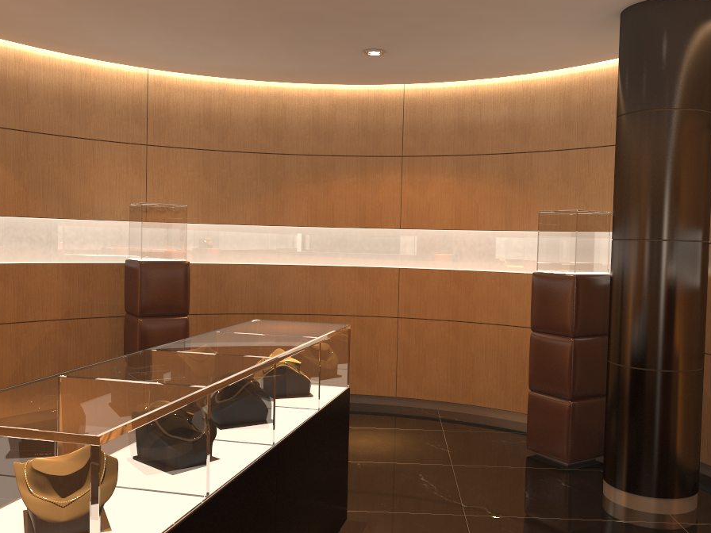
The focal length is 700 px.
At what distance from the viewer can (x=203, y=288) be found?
283 inches

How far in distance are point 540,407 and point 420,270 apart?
2085mm

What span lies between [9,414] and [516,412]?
558 centimetres

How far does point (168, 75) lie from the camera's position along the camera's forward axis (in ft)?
22.8

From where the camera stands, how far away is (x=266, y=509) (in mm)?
2864

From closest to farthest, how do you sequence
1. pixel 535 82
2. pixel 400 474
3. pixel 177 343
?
pixel 177 343, pixel 400 474, pixel 535 82

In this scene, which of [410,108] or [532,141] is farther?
[410,108]

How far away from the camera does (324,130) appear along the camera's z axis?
7.33m

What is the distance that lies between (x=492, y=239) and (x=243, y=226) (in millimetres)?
2536

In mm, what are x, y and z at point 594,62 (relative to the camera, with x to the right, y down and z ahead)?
(2065, -1764, 6034)

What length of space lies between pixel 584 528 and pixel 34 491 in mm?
3463

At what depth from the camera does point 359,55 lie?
606 cm

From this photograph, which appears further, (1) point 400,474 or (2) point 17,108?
(2) point 17,108

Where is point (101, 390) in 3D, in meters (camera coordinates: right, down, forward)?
(-0.81, 0.39, 2.25)

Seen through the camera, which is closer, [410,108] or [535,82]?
[535,82]

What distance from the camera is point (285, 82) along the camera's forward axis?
23.9 ft

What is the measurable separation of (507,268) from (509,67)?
1874 mm

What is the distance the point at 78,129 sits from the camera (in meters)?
6.50

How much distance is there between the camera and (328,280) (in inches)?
291

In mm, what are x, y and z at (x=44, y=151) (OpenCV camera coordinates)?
(-2758, -1016, 6301)

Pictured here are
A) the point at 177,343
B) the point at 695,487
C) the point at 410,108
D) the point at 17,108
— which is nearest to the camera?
the point at 177,343

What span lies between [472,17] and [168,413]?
12.6 ft

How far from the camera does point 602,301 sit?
18.1 feet
